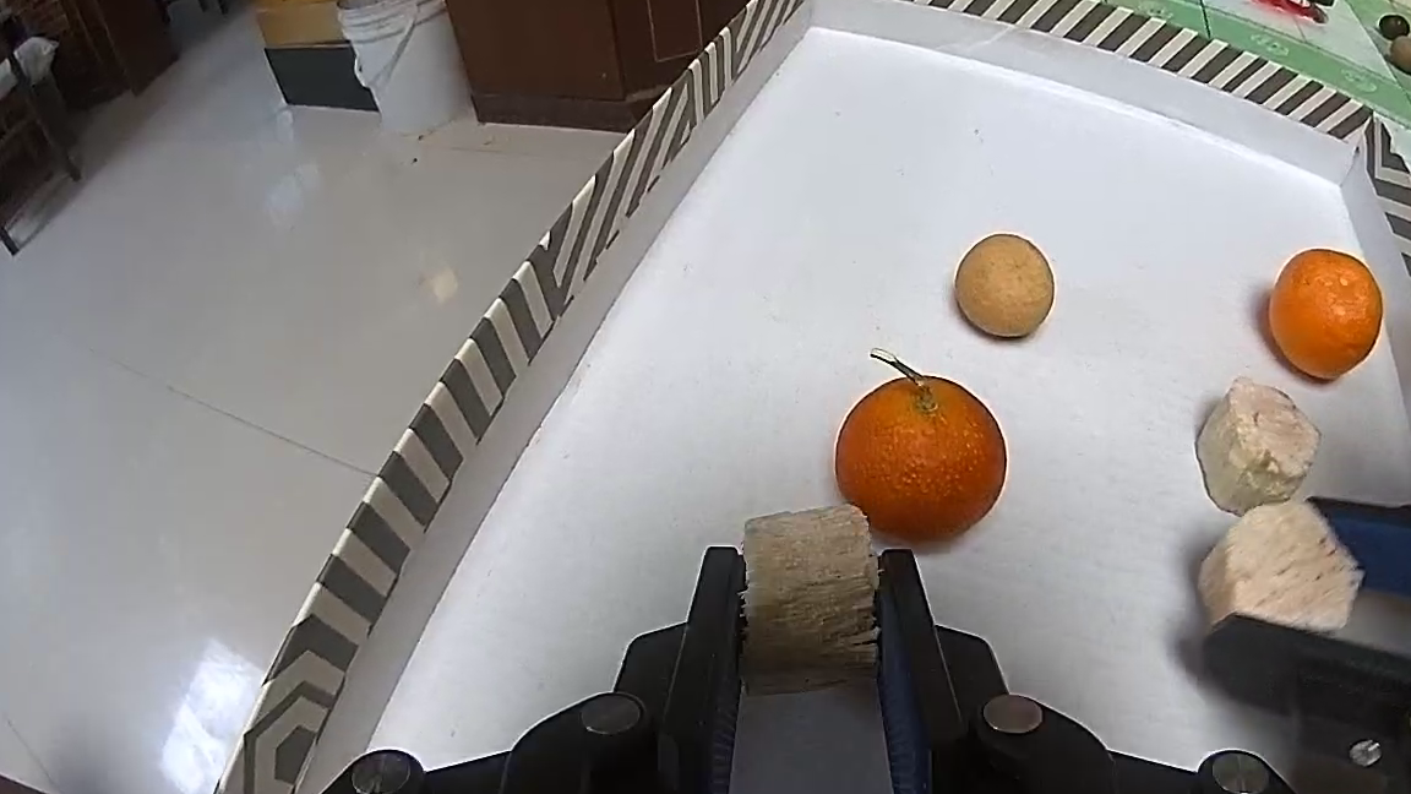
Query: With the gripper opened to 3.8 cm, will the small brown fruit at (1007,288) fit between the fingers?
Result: yes
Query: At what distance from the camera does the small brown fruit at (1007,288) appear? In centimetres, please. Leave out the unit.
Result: 16.3
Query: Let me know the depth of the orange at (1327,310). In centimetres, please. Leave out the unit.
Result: 15.7
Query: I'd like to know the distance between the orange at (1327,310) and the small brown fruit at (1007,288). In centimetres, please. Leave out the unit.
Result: 8.7
